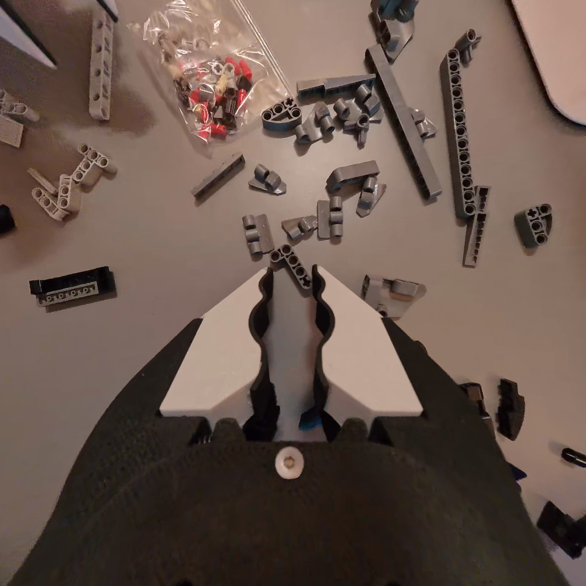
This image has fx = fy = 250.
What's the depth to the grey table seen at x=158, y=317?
Depth: 0.159 metres.

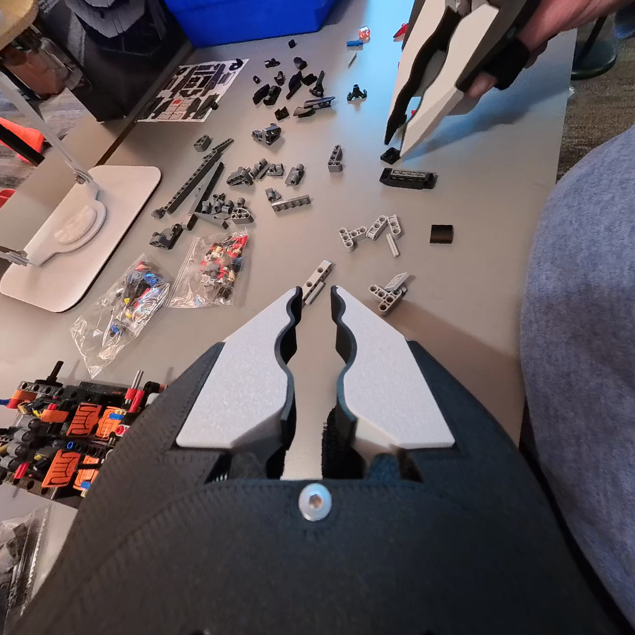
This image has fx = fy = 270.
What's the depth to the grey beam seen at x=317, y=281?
Depth: 0.229 metres.

